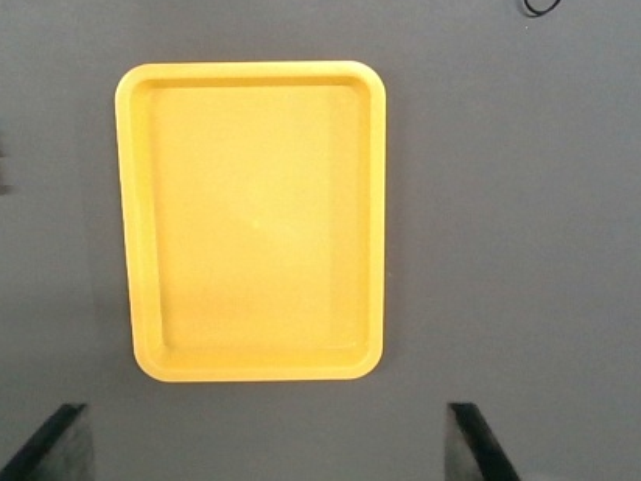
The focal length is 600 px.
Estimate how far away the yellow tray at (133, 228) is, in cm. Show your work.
True size ≈ 33.8 cm
Opposite edges: (250, 62), (254, 381)
Size in the image = √((254 − 250)² + (381 − 62)²) = 319 px
Depth = focal length × true size ÷ size in the image = 600 × 33.8 ÷ 319 = 63.6 cm
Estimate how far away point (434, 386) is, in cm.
68.3
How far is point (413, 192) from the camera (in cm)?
63.9
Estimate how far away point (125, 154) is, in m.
0.602
